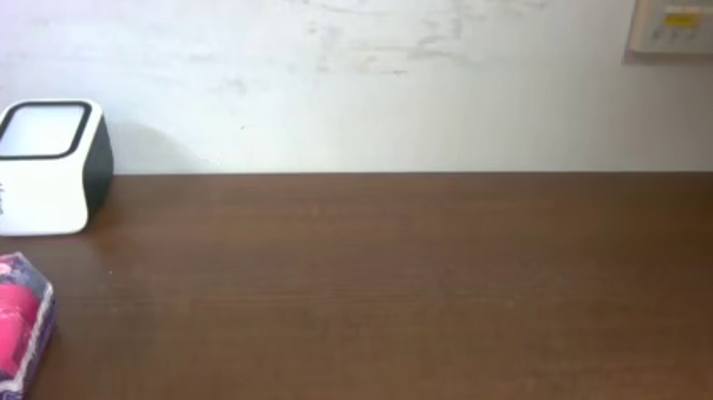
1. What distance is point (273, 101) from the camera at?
59.8 cm
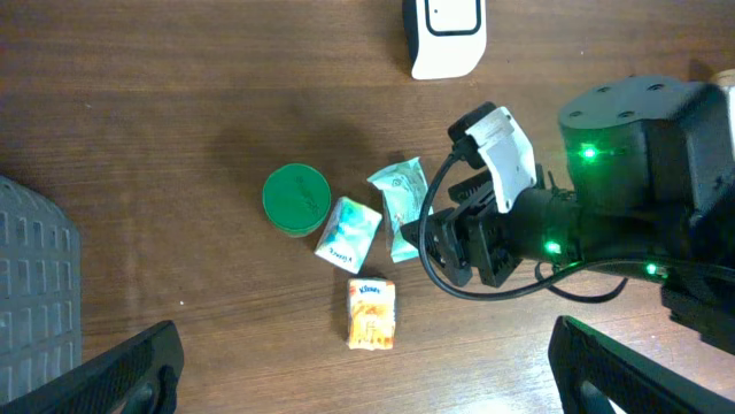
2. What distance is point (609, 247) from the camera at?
23.1 cm
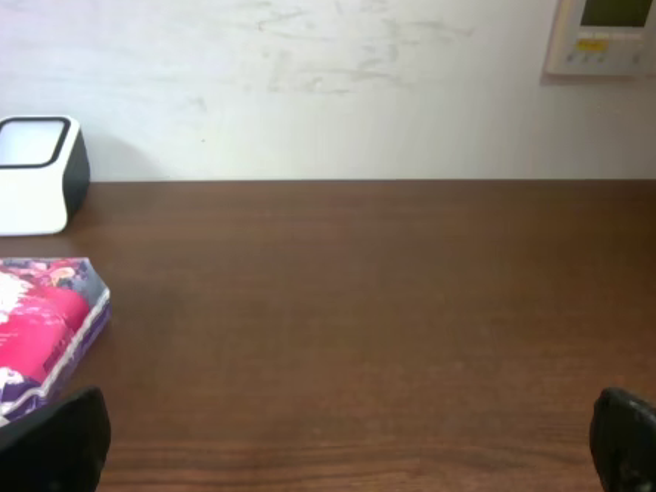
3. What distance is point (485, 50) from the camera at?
56.2 cm
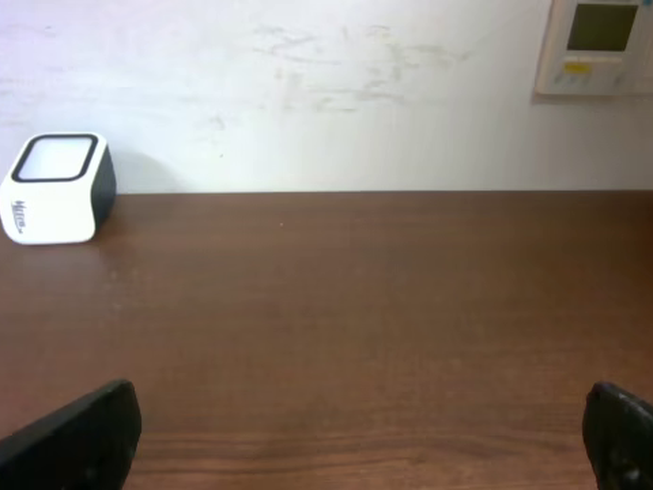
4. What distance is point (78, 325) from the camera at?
37.9 cm
